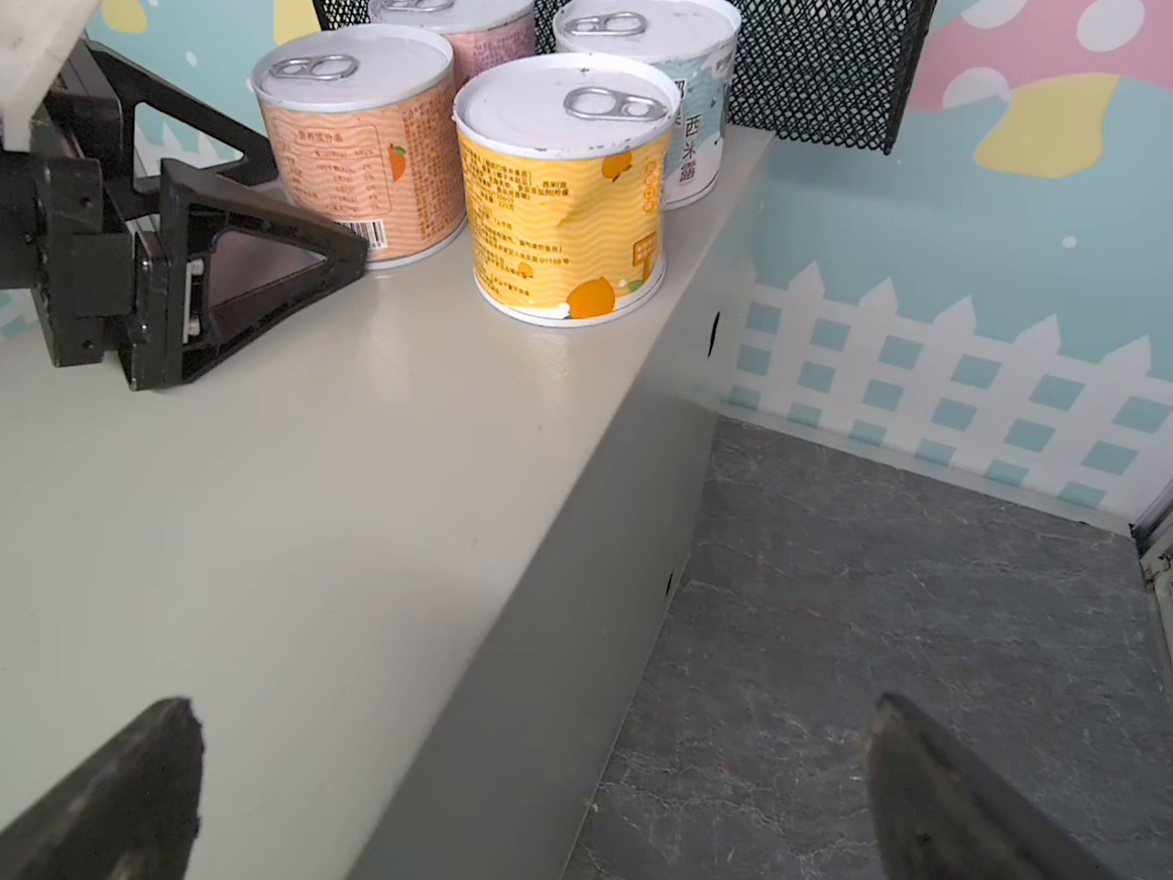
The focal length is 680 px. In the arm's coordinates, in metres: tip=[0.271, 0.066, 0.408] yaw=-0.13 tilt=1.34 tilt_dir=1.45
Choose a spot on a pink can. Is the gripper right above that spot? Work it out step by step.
Pink can: pixel (469, 4)
Going straight down, the gripper lands at: (527, 869)
Error right in the picture ≈ -0.024 m
Error up in the picture ≈ 0.284 m
Picture right, in the arm's axes = (cos(yaw), sin(yaw)) = (cos(-0.13), sin(-0.13)) = (0.992, -0.130)
Picture up, in the arm's axes = (-sin(yaw), cos(yaw)) = (0.130, 0.992)
Move = error right × picture right + error up × picture up = -0.024 × (0.992, -0.130) + 0.284 × (0.130, 0.992) = (0.013, 0.285) m
Target = tip + move = (0.271, 0.066) + (0.013, 0.285) = (0.284, 0.351) m
Length of the move = √(0.013² + 0.285²) = 0.285 m
Lined up (within 0.02 m)? 0.285 ≥ 0.02, so no
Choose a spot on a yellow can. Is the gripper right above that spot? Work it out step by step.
Yellow can: pixel (563, 118)
Going straight down, the gripper lands at: (527, 869)
Error right in the picture ≈ 0.013 m
Error up in the picture ≈ 0.174 m
Picture right, in the arm's axes = (cos(yaw), sin(yaw)) = (cos(-0.13), sin(-0.13)) = (0.992, -0.130)
Picture up, in the arm's axes = (-sin(yaw), cos(yaw)) = (0.130, 0.992)
Move = error right × picture right + error up × picture up = 0.013 × (0.992, -0.130) + 0.174 × (0.130, 0.992) = (0.036, 0.171) m
Target = tip + move = (0.271, 0.066) + (0.036, 0.171) = (0.307, 0.237) m
Length of the move = √(0.036² + 0.171²) = 0.175 m
Lined up (within 0.02 m)? 0.175 ≥ 0.02, so no
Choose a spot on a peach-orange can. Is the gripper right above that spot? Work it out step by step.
Peach-orange can: pixel (355, 89)
Going straight down, the gripper lands at: (527, 869)
Error right in the picture ≈ -0.060 m
Error up in the picture ≈ 0.201 m
Picture right, in the arm's axes = (cos(yaw), sin(yaw)) = (cos(-0.13), sin(-0.13)) = (0.992, -0.130)
Picture up, in the arm's axes = (-sin(yaw), cos(yaw)) = (0.130, 0.992)
Move = error right × picture right + error up × picture up = -0.060 × (0.992, -0.130) + 0.201 × (0.130, 0.992) = (-0.033, 0.207) m
Target = tip + move = (0.271, 0.066) + (-0.033, 0.207) = (0.238, 0.273) m
Length of the move = √((-0.033)² + 0.207²) = 0.210 m
Lined up (within 0.02 m)? 0.210 ≥ 0.02, so no
